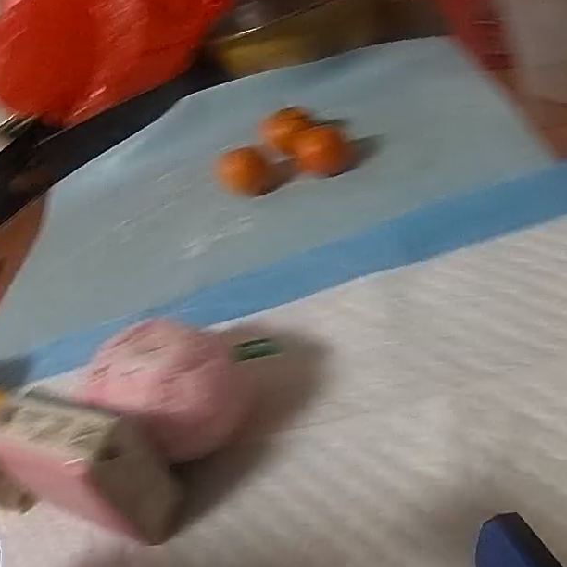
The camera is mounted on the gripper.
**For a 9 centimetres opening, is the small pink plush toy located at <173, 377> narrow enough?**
yep

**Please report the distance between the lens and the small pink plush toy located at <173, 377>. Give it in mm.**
201 millimetres

